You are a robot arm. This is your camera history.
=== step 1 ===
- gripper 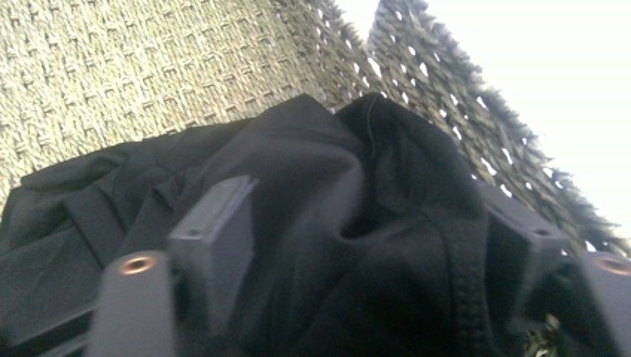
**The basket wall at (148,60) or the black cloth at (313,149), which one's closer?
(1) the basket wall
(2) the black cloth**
2

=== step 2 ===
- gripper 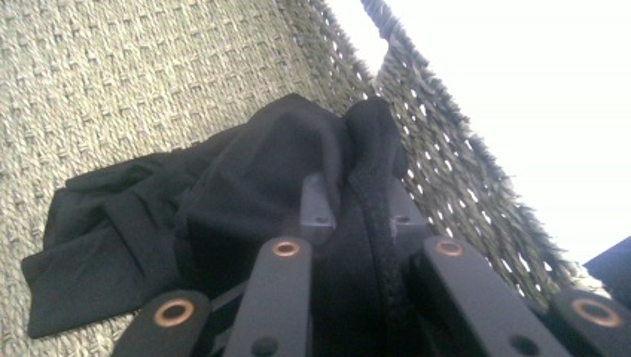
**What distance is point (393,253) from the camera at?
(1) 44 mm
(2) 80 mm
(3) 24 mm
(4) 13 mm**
2

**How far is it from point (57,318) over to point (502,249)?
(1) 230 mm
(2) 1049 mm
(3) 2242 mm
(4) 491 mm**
1

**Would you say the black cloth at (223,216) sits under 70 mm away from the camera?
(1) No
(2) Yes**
1

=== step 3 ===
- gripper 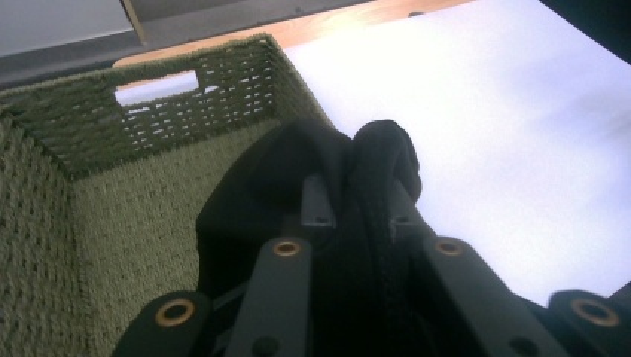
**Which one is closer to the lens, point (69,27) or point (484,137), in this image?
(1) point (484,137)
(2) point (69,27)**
1

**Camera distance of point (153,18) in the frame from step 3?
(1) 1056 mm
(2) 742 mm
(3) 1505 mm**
3

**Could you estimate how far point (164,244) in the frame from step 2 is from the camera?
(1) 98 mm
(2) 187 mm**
2

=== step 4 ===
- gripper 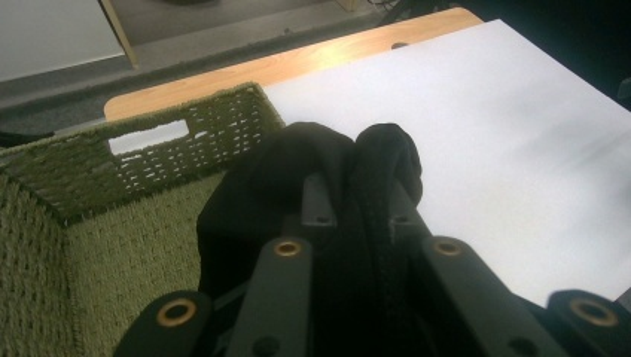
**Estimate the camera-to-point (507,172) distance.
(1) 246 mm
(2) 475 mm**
2

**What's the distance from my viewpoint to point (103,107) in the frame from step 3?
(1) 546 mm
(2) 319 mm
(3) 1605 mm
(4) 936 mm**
2

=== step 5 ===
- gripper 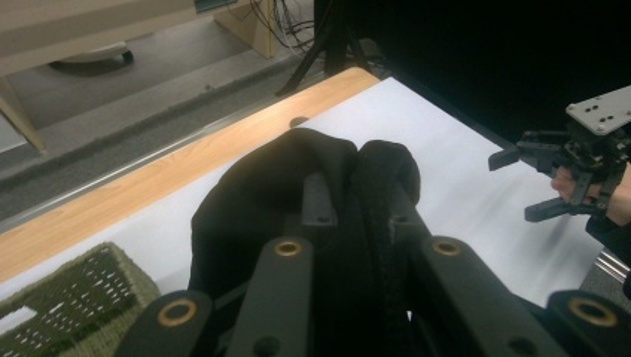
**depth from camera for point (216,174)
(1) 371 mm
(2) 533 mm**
2

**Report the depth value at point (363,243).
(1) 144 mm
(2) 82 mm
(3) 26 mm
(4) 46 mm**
2

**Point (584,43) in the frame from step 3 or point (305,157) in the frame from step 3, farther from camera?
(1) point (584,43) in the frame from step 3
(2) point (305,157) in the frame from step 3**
1

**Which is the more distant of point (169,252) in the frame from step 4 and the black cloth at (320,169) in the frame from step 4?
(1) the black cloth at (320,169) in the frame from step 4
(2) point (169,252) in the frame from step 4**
2

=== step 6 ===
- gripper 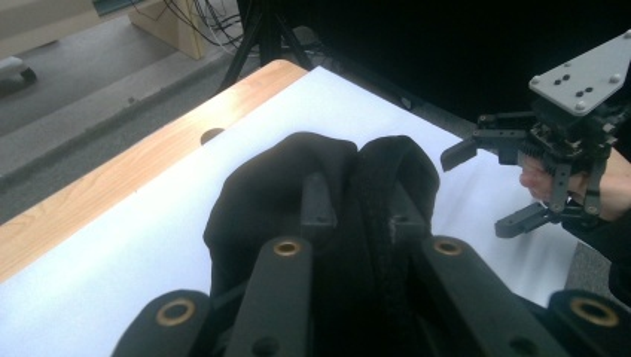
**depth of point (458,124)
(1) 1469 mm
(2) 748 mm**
1

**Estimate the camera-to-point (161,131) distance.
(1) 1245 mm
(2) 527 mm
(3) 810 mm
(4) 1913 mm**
2

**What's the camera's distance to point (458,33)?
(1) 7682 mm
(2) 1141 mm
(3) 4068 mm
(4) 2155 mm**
2

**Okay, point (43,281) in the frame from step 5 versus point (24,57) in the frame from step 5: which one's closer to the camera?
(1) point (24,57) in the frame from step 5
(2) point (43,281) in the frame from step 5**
2

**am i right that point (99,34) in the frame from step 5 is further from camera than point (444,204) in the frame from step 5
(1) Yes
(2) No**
1

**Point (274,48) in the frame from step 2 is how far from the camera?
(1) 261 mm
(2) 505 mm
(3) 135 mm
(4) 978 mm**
1

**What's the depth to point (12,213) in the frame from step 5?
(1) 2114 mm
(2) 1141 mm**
2

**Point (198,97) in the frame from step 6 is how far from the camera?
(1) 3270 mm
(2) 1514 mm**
2

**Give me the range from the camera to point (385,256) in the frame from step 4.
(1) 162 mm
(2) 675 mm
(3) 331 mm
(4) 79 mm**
4

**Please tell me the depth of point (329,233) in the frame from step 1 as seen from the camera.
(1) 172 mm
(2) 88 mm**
2

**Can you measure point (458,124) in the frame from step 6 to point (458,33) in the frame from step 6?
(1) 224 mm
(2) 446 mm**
2

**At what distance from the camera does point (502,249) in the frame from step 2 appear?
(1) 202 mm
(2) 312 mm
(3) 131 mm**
3

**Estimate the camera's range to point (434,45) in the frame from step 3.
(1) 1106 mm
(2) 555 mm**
2

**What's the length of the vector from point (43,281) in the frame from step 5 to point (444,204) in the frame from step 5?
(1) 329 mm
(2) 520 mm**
2

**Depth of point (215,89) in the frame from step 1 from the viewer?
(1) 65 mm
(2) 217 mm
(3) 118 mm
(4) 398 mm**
2

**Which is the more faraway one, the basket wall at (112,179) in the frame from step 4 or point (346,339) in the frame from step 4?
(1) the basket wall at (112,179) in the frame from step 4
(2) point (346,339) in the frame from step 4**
1

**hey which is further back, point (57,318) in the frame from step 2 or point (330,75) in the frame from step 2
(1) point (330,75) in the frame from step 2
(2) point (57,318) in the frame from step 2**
1

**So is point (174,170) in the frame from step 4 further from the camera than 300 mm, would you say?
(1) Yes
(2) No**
1

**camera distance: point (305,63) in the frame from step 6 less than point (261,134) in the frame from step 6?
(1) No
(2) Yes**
1

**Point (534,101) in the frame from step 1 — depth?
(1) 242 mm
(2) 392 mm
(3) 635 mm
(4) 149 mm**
1

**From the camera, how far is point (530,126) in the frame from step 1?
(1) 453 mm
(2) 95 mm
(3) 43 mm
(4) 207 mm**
2

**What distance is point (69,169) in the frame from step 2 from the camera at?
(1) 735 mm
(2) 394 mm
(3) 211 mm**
3

